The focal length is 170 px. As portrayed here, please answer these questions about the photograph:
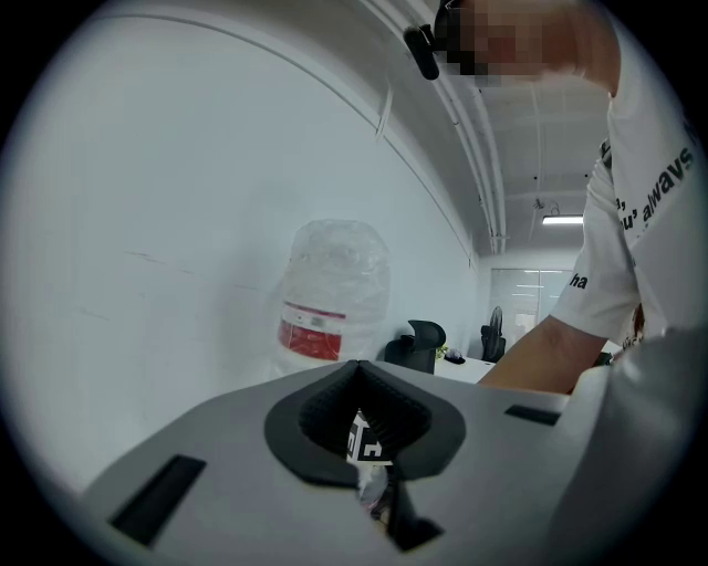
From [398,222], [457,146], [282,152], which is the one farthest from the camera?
[457,146]

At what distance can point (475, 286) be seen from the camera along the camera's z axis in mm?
2875

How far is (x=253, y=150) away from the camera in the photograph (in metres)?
0.369

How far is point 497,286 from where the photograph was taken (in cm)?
304.0

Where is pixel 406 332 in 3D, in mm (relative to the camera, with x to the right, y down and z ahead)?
(311, 314, 981)

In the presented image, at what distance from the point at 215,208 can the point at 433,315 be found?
4.777 feet

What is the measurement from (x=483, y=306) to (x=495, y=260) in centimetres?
106.5

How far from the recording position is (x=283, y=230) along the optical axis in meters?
0.460

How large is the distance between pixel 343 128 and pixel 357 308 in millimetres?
777

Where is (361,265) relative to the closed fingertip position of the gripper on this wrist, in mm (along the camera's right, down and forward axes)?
(2, -84, 209)

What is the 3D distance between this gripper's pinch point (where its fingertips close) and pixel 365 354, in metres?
0.258

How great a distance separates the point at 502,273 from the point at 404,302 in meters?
3.562

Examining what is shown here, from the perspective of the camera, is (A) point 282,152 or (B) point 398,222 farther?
(B) point 398,222

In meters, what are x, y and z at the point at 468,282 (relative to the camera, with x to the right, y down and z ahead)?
(1.768, 0.016, 2.341)

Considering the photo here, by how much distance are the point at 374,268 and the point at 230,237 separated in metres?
0.370

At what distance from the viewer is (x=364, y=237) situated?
326 millimetres

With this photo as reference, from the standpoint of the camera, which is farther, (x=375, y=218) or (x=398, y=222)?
(x=398, y=222)

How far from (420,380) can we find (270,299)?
455 millimetres

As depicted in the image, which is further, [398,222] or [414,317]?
[414,317]

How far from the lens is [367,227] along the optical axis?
341mm

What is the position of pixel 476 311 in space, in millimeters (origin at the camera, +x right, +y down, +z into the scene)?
(2710, 675, 3268)

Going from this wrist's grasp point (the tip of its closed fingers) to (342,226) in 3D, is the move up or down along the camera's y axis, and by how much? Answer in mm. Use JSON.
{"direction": "up", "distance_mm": 163}

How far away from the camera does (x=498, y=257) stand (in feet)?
9.836

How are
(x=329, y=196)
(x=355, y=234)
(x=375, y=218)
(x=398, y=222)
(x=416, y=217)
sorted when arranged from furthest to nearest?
(x=416, y=217) > (x=398, y=222) > (x=375, y=218) > (x=329, y=196) > (x=355, y=234)

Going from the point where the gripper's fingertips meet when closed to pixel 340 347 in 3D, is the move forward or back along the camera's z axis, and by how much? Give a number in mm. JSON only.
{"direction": "forward", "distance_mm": 199}

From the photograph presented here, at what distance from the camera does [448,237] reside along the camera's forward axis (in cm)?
153.8

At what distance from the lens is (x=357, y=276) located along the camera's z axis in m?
0.317
